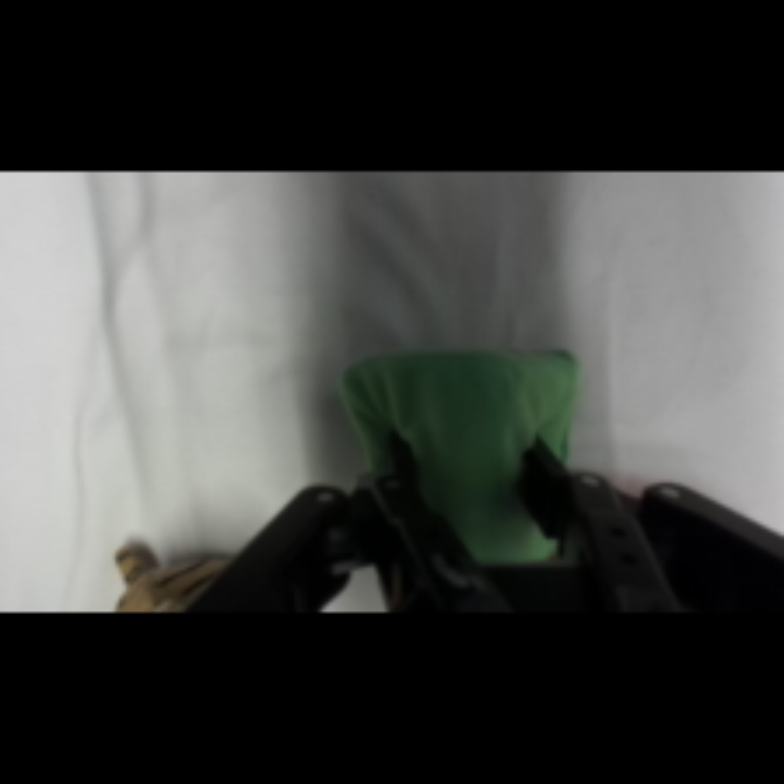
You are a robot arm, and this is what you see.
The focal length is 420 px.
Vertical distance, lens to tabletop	8.1 inches
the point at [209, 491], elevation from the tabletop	0.0 inches
